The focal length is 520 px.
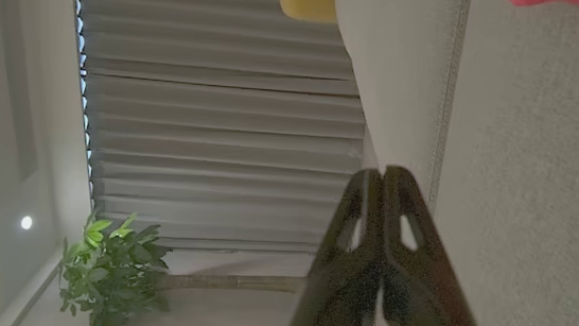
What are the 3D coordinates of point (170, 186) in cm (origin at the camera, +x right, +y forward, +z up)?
(-89.8, 423.6, -17.5)

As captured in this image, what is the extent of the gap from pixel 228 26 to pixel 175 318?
201.1 centimetres

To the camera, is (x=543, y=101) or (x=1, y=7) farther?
(x=1, y=7)

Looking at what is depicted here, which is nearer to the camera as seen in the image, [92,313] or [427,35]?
[427,35]

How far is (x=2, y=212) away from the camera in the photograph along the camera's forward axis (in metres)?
3.705

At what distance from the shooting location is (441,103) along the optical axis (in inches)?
22.55

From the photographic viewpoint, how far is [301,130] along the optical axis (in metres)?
3.982

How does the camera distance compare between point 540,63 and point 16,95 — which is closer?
point 540,63

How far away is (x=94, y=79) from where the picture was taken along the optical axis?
154.75 inches

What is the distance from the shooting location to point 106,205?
4.333 meters

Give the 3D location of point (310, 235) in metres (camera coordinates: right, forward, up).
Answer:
(0.175, 4.270, -0.580)

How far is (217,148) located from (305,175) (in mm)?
696

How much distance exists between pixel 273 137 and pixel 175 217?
1033 millimetres

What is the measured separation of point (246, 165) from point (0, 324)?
183.6cm

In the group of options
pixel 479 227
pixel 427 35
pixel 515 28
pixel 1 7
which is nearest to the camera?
pixel 515 28

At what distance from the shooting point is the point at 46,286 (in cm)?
398.1

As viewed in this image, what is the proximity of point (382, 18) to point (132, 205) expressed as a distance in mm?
3808

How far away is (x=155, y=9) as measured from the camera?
12.135ft

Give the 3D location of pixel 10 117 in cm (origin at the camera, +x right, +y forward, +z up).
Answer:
(-178.9, 368.8, 30.2)

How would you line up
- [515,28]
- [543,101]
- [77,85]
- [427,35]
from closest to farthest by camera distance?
[543,101], [515,28], [427,35], [77,85]

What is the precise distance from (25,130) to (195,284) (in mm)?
1584

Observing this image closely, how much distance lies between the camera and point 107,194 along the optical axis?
169.02 inches

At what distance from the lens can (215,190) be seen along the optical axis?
4230 mm
